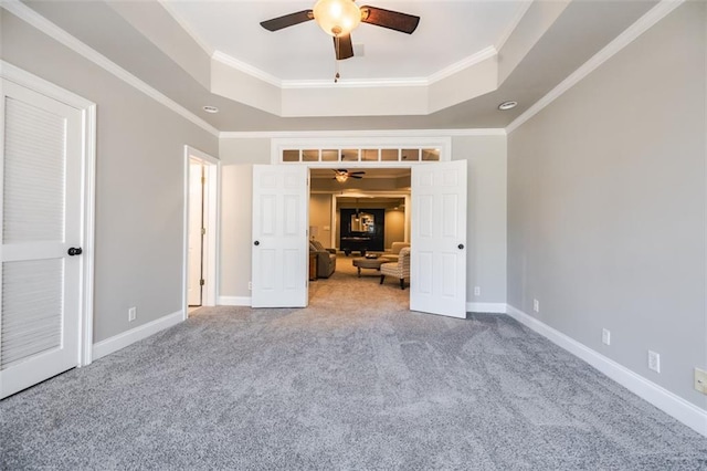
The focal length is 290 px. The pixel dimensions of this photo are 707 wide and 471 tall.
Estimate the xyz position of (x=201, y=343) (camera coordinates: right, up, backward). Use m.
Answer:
(-1.47, -1.04, -2.83)

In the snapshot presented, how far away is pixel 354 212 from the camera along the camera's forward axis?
1363cm

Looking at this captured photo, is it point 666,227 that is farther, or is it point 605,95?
point 605,95

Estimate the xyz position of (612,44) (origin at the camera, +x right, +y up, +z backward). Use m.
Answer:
(1.92, 1.41, -2.16)

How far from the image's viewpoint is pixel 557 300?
290 centimetres

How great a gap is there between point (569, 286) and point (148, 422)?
3.38 meters

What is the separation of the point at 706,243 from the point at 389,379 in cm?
202

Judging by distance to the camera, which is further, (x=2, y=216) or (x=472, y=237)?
(x=472, y=237)

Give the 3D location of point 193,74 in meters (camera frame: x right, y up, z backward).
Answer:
(-1.50, 1.51, -2.76)

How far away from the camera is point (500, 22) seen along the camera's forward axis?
2467 mm

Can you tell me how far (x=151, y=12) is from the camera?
7.26 ft

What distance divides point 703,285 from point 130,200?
13.9 ft

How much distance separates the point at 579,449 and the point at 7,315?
11.3ft

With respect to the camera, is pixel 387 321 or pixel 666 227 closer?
pixel 666 227

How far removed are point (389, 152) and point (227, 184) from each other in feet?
7.87

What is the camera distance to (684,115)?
1.71m

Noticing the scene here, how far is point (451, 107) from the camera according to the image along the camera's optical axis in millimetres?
3303

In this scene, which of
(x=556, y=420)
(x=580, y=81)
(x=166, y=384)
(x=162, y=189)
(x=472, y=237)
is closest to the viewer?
(x=556, y=420)

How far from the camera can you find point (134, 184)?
110 inches

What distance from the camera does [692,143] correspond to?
1.66 metres

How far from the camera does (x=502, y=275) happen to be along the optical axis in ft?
13.0

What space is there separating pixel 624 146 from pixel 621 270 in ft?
2.94

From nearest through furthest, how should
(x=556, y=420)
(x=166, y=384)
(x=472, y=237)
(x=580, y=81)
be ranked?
(x=556, y=420) < (x=166, y=384) < (x=580, y=81) < (x=472, y=237)
